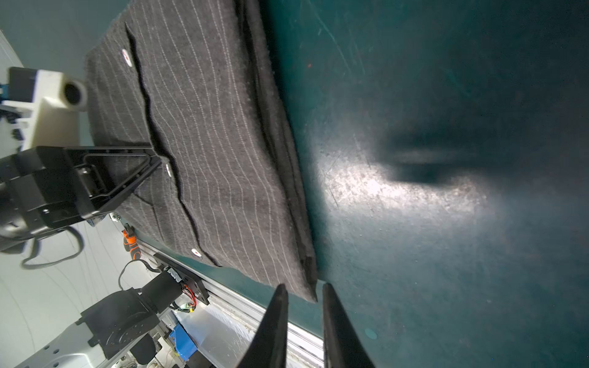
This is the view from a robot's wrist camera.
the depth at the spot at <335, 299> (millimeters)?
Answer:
I'd estimate 83 mm.
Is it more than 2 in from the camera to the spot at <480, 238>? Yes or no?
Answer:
Yes
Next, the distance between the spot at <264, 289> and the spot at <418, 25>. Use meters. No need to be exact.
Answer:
I'd say 0.28 m.
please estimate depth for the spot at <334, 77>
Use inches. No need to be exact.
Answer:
Close to 4 in.
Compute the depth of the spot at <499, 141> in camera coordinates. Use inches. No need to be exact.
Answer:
I'd estimate 3 in.
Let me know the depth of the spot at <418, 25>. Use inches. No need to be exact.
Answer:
Somewhere near 3 in.
